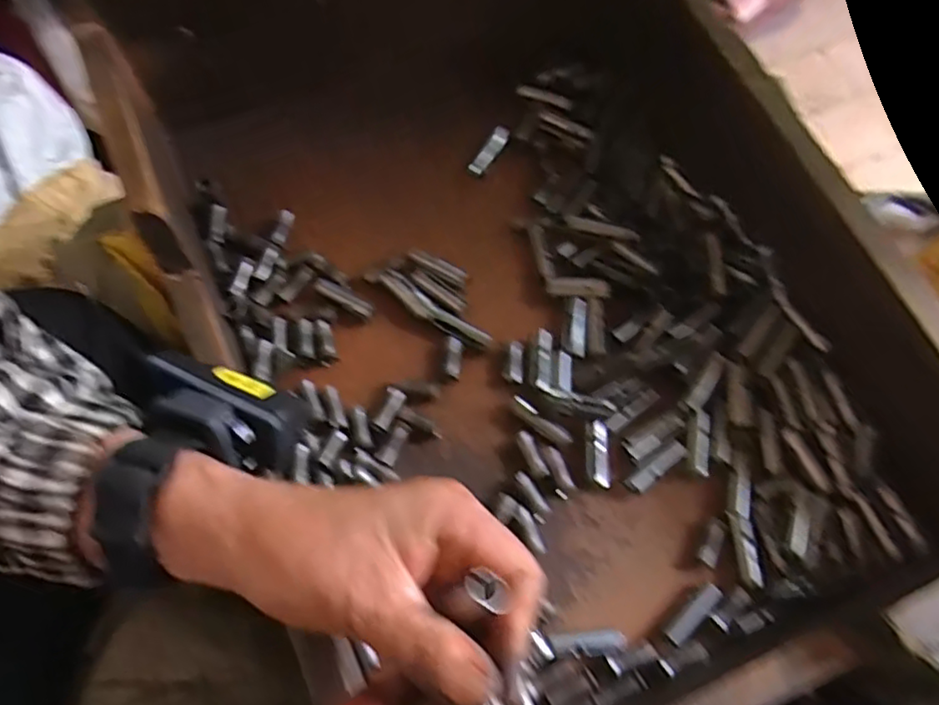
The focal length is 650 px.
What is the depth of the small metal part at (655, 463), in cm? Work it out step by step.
Endpoints: (630, 489), (682, 443)
True span ~ 3.9 cm
Span in pixels = sqrt((682 - 630)**2 + (489 - 443)**2) = 69 px
Depth = focal length * true span / span in pixels = 650 * 3.9 / 69 = 36.7 cm
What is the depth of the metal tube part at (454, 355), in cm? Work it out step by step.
Endpoints: (455, 336), (450, 381)
True span ~ 2.6 cm
Span in pixels = sqrt((455 - 450)**2 + (381 - 336)**2) = 45 px
Depth = focal length * true span / span in pixels = 650 * 2.6 / 45 = 37.6 cm
